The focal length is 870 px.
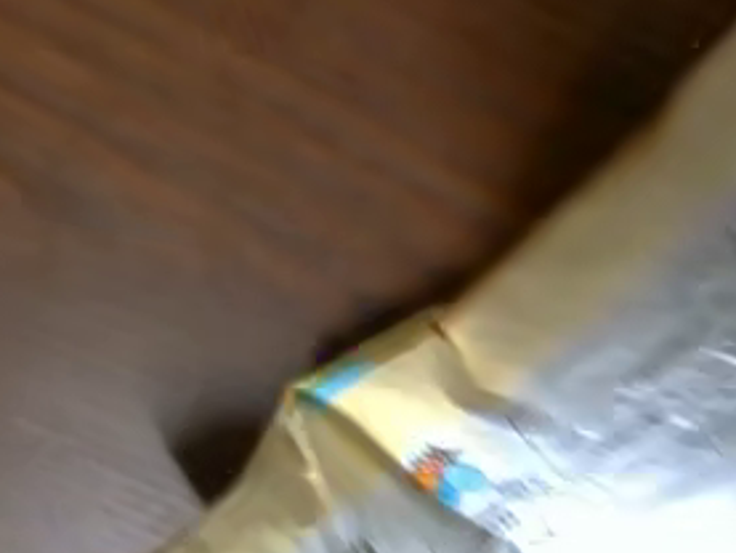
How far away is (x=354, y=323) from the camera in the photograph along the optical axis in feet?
0.666

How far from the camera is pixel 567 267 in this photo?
0.185 meters

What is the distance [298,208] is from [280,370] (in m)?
0.038

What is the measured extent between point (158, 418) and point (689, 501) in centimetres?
12.2

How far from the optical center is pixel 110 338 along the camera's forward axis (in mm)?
203

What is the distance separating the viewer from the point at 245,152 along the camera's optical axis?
0.659 ft

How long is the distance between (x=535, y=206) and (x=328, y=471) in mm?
78

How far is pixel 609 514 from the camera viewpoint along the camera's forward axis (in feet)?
0.587

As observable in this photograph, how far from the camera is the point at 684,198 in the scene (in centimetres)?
18.2

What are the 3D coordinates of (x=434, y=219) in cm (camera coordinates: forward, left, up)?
(20.2, -1.5, 1.3)

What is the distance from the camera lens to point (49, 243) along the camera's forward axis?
20.2 centimetres

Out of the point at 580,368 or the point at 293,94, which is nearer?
the point at 580,368

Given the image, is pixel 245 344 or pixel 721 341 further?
pixel 245 344

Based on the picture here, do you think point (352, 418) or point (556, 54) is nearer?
point (352, 418)

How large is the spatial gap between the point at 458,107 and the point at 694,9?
5.7cm

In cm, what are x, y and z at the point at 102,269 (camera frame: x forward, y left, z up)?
(20.2, 6.2, 0.1)

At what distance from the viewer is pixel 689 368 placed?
0.179m

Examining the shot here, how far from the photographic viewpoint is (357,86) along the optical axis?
200mm

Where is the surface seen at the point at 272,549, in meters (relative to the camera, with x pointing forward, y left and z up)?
(0.165, 0.019, -0.053)
